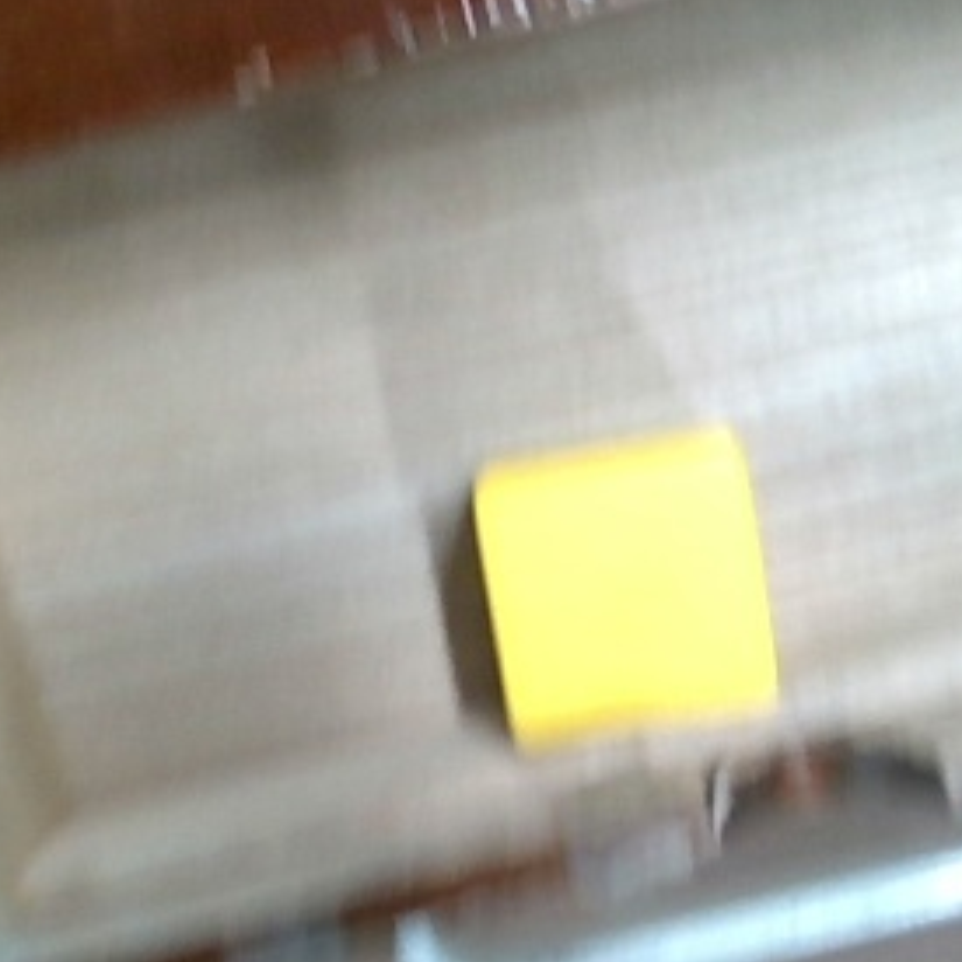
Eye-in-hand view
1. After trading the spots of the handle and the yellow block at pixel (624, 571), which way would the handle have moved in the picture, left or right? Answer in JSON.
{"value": "left"}
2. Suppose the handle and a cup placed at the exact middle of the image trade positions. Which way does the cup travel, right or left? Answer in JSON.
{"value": "right"}
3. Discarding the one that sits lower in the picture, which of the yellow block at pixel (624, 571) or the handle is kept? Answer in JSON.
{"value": "the yellow block"}
